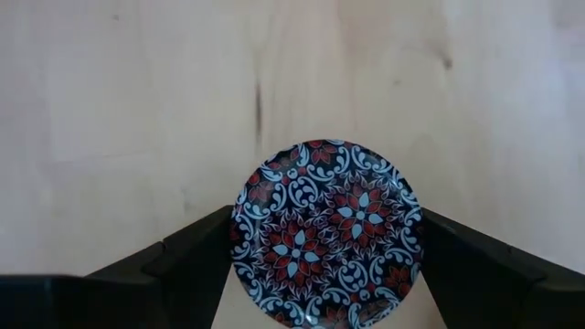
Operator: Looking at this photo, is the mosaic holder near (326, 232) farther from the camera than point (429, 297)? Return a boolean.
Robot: False
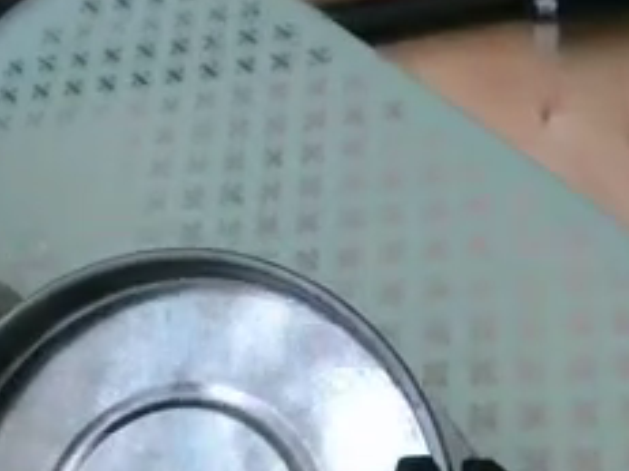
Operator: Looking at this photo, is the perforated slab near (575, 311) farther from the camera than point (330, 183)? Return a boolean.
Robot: False
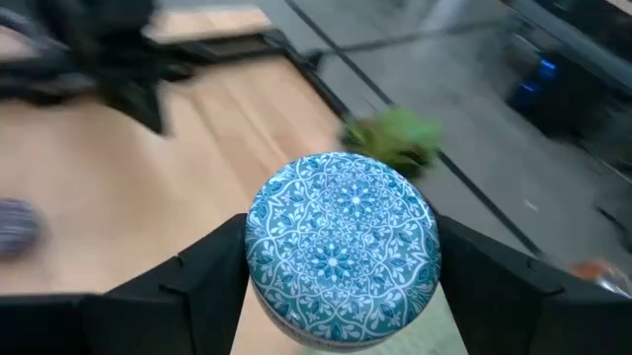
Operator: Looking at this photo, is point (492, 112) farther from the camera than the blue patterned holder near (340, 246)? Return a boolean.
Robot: True
